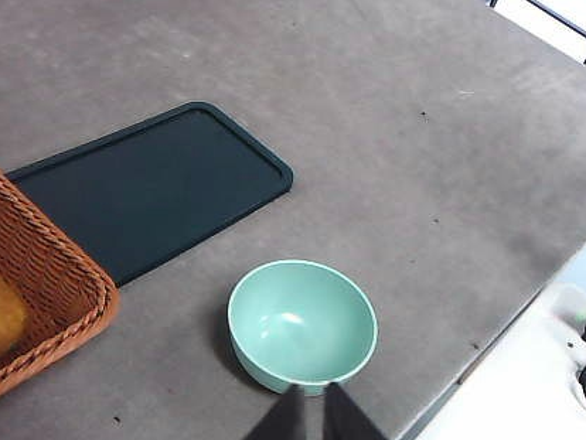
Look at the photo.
### Determine the distance from the bowl at <302, 326> to the spot at pixel <20, 437>.
About 23 cm.

### Is the bowl at <302, 326> less than 100 cm away from where the picture was taken? Return a boolean.
True

### If I'm looking through this camera, how far away is the spot at pixel <548, 231>?
I'd estimate 73 cm.

### Estimate the distance between the camera and the spot at pixel <20, 437>.
Roughly 45 cm from the viewpoint.

### Tell which is farther away: the spot at pixel <96, 106> or the spot at pixel <473, 26>.
The spot at pixel <473, 26> is the more distant one.

